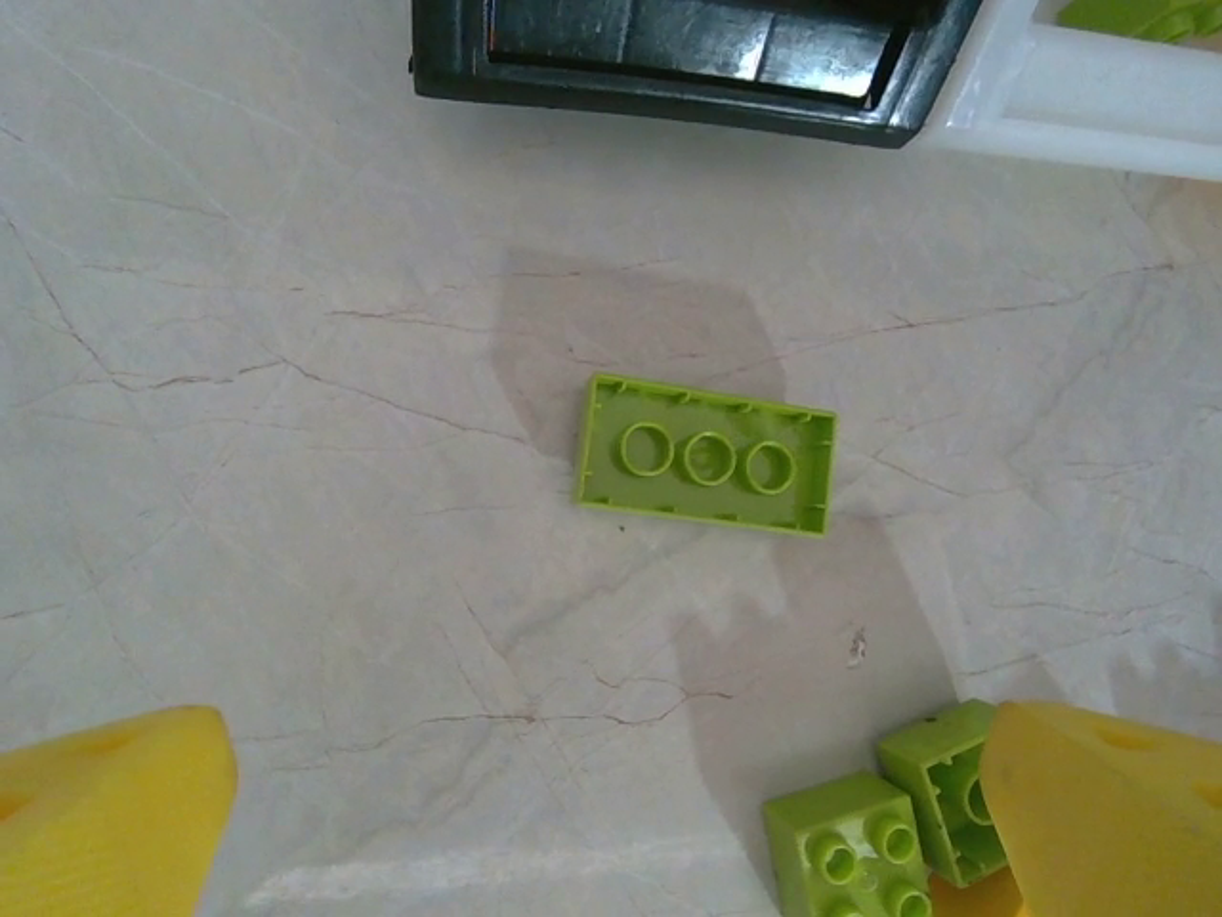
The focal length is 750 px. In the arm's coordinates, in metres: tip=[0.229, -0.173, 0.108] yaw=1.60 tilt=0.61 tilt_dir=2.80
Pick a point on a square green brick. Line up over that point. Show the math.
Square green brick: pixel (842, 835)
Spot straight below the gripper: (509, 648)
Error right in the picture ≈ 0.077 m
Error up in the picture ≈ -0.045 m
Picture right, in the arm's axes = (cos(yaw), sin(yaw)) = (cos(1.60), sin(1.60)) = (-0.029, 1.000)
Picture up, in the arm's axes = (-sin(yaw), cos(yaw)) = (-1.000, -0.029)
Move = error right × picture right + error up × picture up = 0.077 × (-0.029, 1.000) + (-0.045) × (-1.000, -0.029) = (0.043, 0.078) m
New position = tip + move = (0.229, -0.173) + (0.043, 0.078) = (0.272, -0.095) m
Length of the move = √(0.043² + 0.078²) = 0.089 m
Already lined up (within 0.02 m)? 0.089 ≥ 0.02, so no
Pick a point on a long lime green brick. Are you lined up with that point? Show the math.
Long lime green brick: pixel (669, 449)
Spot straight below the gripper: (509, 648)
Error right in the picture ≈ 0.036 m
Error up in the picture ≈ 0.047 m
Picture right, in the arm's axes = (cos(yaw), sin(yaw)) = (cos(1.60), sin(1.60)) = (-0.029, 1.000)
Picture up, in the arm's axes = (-sin(yaw), cos(yaw)) = (-1.000, -0.029)
Move = error right × picture right + error up × picture up = 0.036 × (-0.029, 1.000) + 0.047 × (-1.000, -0.029) = (-0.048, 0.035) m
New position = tip + move = (0.229, -0.173) + (-0.048, 0.035) = (0.181, -0.138) m
Length of the move = √((-0.048)² + 0.035²) = 0.059 m
Lined up (within 0.02 m)? 0.059 ≥ 0.02, so no
